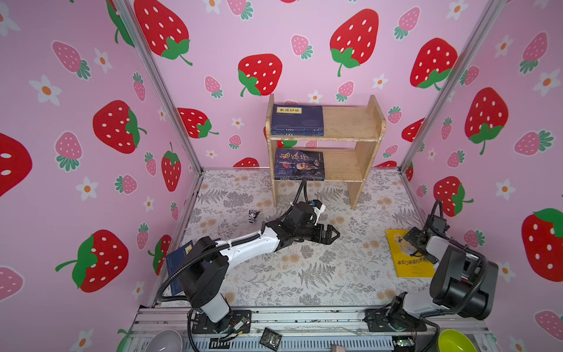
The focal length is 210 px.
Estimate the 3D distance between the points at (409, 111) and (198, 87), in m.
0.971
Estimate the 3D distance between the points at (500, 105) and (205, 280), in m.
1.005
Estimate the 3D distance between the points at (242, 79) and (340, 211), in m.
0.744
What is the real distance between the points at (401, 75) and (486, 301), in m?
0.844
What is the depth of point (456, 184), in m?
0.879
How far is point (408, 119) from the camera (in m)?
1.049
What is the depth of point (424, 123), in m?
1.045
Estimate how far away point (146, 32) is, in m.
0.764
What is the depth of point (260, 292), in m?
0.823
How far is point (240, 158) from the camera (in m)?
1.230
